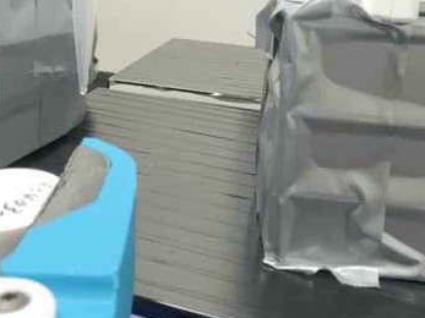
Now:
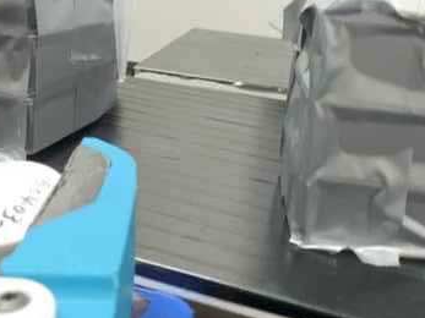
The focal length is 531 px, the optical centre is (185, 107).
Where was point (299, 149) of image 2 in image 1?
[271, 164]
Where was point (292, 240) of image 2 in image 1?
[266, 261]
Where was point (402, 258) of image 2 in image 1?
[382, 278]
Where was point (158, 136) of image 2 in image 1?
[129, 150]
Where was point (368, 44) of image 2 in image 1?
[339, 51]
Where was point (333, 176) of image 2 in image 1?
[308, 192]
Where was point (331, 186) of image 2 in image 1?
[306, 202]
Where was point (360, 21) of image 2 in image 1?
[330, 26]
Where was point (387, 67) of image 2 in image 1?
[361, 75]
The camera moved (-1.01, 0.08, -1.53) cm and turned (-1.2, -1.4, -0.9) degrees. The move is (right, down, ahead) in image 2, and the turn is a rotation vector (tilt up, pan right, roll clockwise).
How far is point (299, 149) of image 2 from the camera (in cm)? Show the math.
Same point in image 1: (271, 164)
Lens distortion: small
With the camera's turn undone = (271, 164) rotated by (1.2, 1.4, 0.9) degrees = (283, 154)
Shift in x = 283 − 299 = -16 px
Pixels from centre = 283 − 185 = 98 px
Depth = (focal length × move right − pixels from centre × move ahead) / shift = (531 × (-1.01) − 98 × (-1.53)) / (-16) = (-536.31 − (-149.94)) / (-16) = -386.37 / (-16) = 24.1 cm
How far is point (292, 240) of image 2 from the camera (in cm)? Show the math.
Same point in image 1: (266, 261)
Lens distortion: small
With the camera's turn undone = (266, 261) rotated by (1.2, 1.4, 0.9) degrees = (276, 251)
Shift in x = 276 − 292 = -16 px
Pixels from centre = 276 − 185 = 91 px
Depth = (focal length × move right − pixels from centre × move ahead) / shift = (531 × (-1.01) − 91 × (-1.53)) / (-16) = (-536.31 − (-139.23)) / (-16) = -397.08 / (-16) = 24.8 cm
